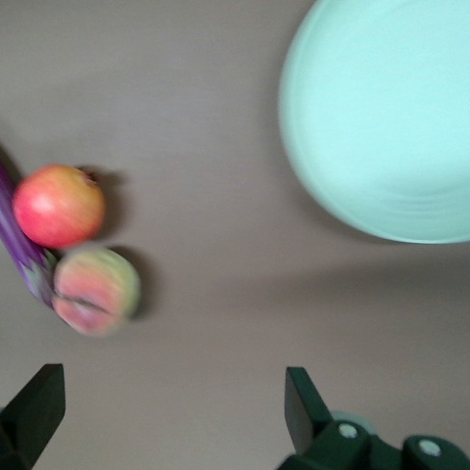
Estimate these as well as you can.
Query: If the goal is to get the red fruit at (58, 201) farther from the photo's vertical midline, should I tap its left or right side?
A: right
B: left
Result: A: right
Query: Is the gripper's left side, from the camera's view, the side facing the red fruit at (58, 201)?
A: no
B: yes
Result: B: yes
